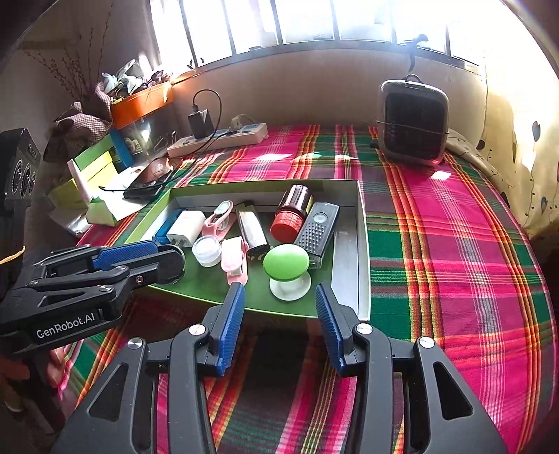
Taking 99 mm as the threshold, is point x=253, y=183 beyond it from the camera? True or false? True.
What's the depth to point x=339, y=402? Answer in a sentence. The camera is 102 mm from point x=339, y=402.
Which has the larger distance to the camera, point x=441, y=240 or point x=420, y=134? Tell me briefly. point x=420, y=134
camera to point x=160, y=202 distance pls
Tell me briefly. 248 mm, roughly.
